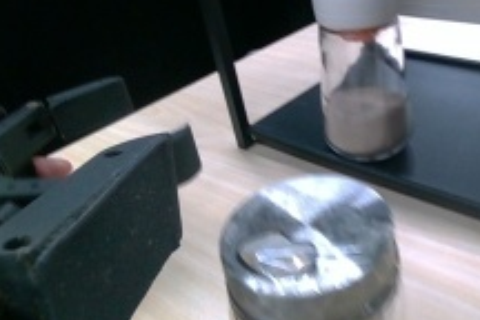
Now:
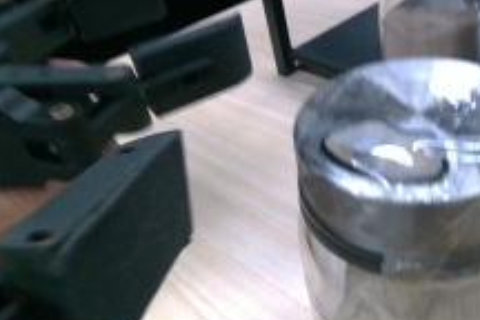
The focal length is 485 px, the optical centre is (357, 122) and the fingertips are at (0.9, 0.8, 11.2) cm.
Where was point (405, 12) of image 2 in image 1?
[343, 99]
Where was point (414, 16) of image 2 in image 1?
[351, 102]
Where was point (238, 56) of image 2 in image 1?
[189, 157]
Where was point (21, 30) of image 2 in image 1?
[11, 138]
